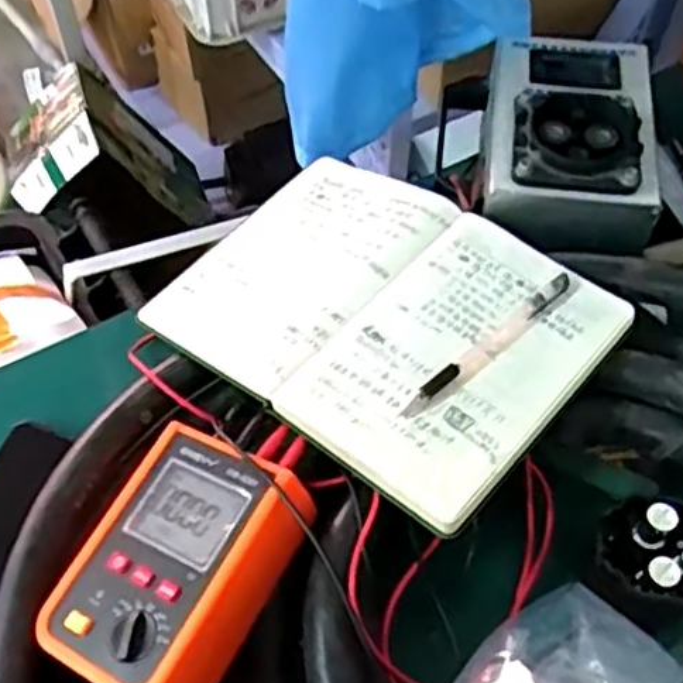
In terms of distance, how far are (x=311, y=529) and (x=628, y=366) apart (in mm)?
237

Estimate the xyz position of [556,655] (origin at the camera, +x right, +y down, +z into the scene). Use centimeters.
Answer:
(11.7, 17.1, 47.4)

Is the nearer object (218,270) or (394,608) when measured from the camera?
(394,608)

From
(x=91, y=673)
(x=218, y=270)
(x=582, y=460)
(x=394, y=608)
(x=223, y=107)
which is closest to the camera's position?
(x=91, y=673)

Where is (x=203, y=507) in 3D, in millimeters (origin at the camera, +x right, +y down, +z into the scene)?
(-83, 101, 522)

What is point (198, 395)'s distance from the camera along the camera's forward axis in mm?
621

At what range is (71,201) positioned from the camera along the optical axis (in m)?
1.23

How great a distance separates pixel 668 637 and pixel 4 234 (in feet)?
3.15

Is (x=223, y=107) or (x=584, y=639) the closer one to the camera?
(x=584, y=639)

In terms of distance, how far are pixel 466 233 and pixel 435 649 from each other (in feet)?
0.94

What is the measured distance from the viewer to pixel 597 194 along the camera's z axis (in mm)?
630

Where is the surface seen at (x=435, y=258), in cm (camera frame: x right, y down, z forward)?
(6.6, -5.8, 62.0)

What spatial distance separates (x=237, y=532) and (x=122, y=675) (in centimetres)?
10.0

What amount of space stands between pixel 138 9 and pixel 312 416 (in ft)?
4.72

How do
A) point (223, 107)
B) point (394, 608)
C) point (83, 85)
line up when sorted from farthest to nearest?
point (223, 107)
point (83, 85)
point (394, 608)

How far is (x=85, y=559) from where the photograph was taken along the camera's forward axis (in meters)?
0.52

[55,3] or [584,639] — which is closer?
[584,639]

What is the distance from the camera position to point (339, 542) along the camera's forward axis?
0.52m

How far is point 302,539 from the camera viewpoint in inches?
21.33

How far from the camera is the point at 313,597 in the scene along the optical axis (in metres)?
0.50

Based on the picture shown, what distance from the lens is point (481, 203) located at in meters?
0.66

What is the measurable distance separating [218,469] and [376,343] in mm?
135

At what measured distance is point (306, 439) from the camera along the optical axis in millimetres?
558
